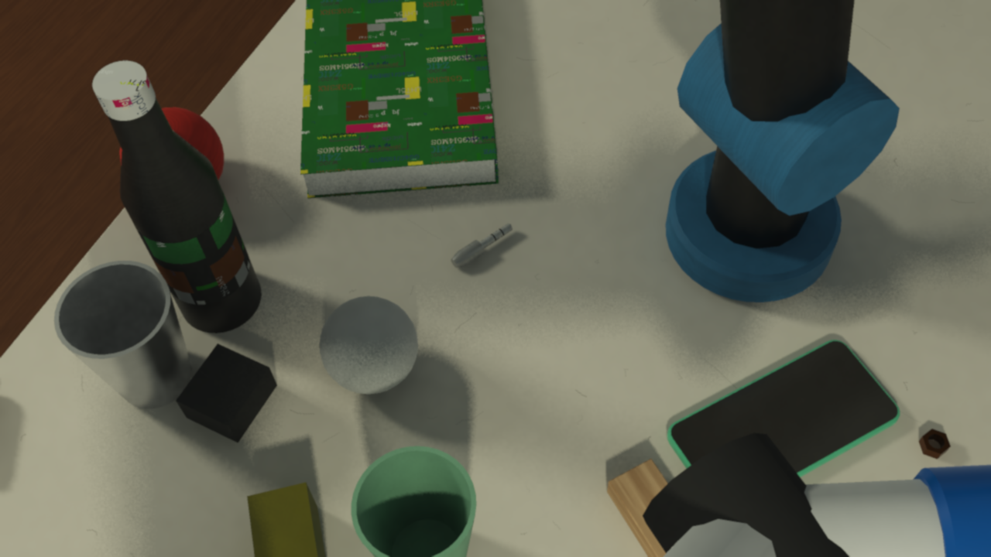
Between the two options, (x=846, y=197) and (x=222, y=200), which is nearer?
(x=222, y=200)

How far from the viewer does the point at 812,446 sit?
0.70 m

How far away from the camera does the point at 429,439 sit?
724 millimetres

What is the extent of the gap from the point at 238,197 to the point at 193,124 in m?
0.07

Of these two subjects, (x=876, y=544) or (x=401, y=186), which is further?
(x=401, y=186)

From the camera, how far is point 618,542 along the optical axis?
2.233ft

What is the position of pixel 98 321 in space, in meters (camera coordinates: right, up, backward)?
(-0.268, -0.029, -0.721)

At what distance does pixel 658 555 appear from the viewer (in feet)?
2.15

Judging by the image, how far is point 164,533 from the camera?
27.29 inches

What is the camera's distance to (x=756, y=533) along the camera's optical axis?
421 mm

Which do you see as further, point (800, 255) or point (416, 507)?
point (800, 255)

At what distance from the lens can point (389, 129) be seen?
835 mm

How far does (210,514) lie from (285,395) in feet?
0.31

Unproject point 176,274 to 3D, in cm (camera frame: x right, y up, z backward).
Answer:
(-21.2, 0.3, -71.0)

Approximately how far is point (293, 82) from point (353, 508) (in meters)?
0.43

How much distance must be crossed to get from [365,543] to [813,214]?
0.40 meters

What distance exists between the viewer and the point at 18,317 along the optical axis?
1.82m
